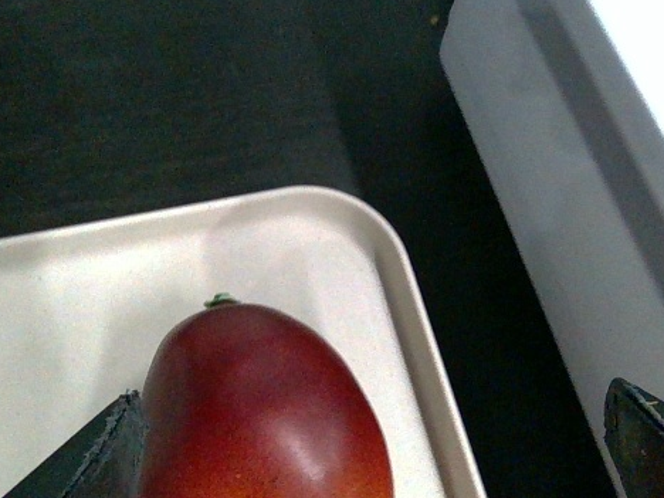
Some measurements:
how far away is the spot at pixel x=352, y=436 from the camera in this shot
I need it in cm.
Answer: It's about 12.5 cm away.
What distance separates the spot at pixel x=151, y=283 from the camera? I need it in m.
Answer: Somewhere near 0.190 m.
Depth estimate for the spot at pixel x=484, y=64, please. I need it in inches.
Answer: Depth: 7.3 in.
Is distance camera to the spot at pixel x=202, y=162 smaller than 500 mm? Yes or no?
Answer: Yes
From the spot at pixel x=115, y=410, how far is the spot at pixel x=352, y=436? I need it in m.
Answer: 0.055 m or so.
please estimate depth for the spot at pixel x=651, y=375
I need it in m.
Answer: Roughly 0.124 m.
